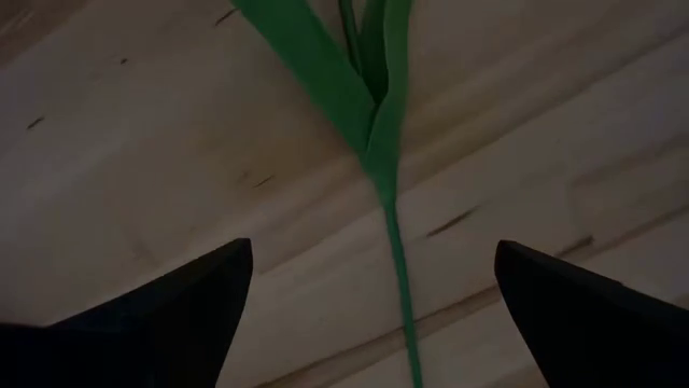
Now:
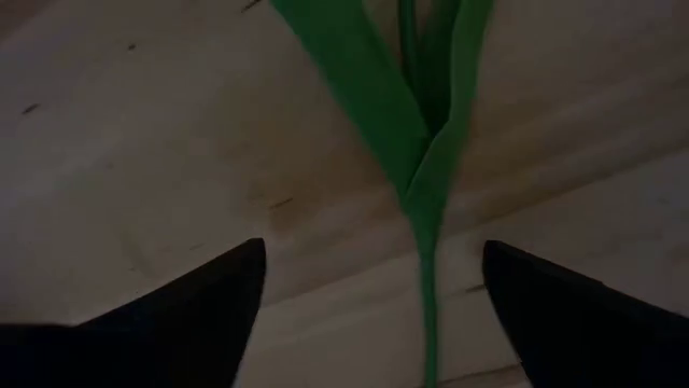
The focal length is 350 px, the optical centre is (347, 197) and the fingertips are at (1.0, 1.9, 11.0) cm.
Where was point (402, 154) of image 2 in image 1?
[357, 126]
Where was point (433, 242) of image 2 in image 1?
[393, 195]
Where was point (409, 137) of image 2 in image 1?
[362, 111]
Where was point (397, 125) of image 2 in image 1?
[351, 103]
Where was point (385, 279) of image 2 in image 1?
[358, 235]
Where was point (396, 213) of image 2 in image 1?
[360, 177]
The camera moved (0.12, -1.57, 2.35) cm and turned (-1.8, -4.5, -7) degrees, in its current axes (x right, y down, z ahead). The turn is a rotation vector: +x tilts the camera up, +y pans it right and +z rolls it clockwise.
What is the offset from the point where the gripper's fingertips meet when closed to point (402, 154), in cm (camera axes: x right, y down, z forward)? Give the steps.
Same point in image 1: (357, 126)
Lens distortion: small
With the camera's turn undone = (357, 126) rotated by (1.8, 4.5, 7) degrees = (394, 117)
Shift in y = 117 - 154 = -37 px
Pixels from centre = 117 - 197 = -80 px
Depth = (focal length * move down - pixels from centre * move ahead) / shift = (350 * (-1.57) - (-80) * 2.35) / (-37) = (-549.5 - (-188)) / (-37) = -361.5 / (-37) = 9.8 cm
Right of the camera = (x - centre x) * depth / focal length = (402 - 347) * 9.8 / 350 = 1.5 cm
Down from the camera = (y - centre y) * depth / focal length = (154 - 197) * 9.8 / 350 = -1.2 cm
From the fingertips = (right, down, depth) - fingertips = (1.5, -1.2, 9.8) - (1.0, 1.9, 11.0) = (0.5, -3.1, -1.2) cm
Would closing now pinch that exact spot? no
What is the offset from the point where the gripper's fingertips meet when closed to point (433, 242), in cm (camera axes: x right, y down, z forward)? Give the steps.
Same point in image 1: (393, 195)
Lens distortion: small
With the camera's turn undone = (393, 195) rotated by (1.8, 4.5, 7) degrees = (422, 191)
Shift in y = 191 - 242 = -51 px
Pixels from centre = 191 - 197 = -6 px
Depth = (focal length * move down - pixels from centre * move ahead) / shift = (350 * (-1.57) - (-6) * 2.35) / (-51) = (-549.5 - (-14.1)) / (-51) = -535.4 / (-51) = 10.5 cm
Right of the camera = (x - centre x) * depth / focal length = (433 - 347) * 10.5 / 350 = 2.6 cm
Down from the camera = (y - centre y) * depth / focal length = (242 - 197) * 10.5 / 350 = 1.4 cm
From the fingertips = (right, down, depth) - fingertips = (2.6, 1.4, 10.5) - (1.0, 1.9, 11.0) = (1.6, -0.5, -0.5) cm
Would closing now pinch that exact spot? yes
